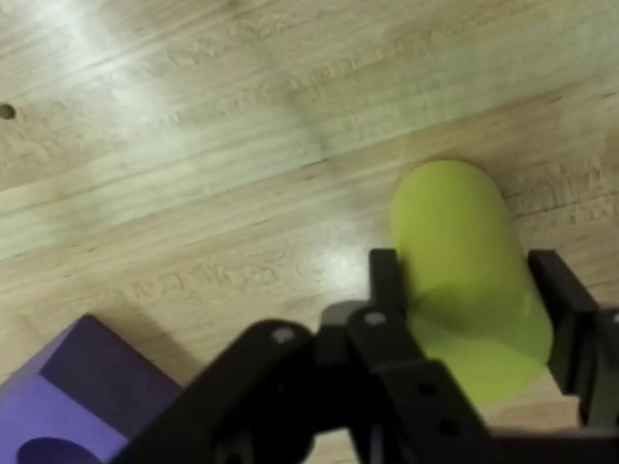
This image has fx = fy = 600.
Depth estimate for pixel x=220, y=88, please. Reply in plain English.
The photo places pixel x=220, y=88 at a depth of 20.5 cm.
Would you say pixel x=157, y=78 is behind the yellow cylinder at pixel x=456, y=232, depth-wise, from the camera's view? (yes/no)
yes
Is pixel x=249, y=334 less than 8 cm out from the lens? (yes/no)
no
How far off is pixel x=295, y=278 from whoever took this picture? Reply in plain English.
Relative to the camera, pixel x=295, y=278 sits at a depth of 23.6 cm.
If you measured straight from pixel x=10, y=146 to the yellow cylinder at pixel x=456, y=232 with a ruler, what would you get? Reply in plain English.
The 3D distance between pixel x=10, y=146 and the yellow cylinder at pixel x=456, y=232 comes to 16.8 cm.
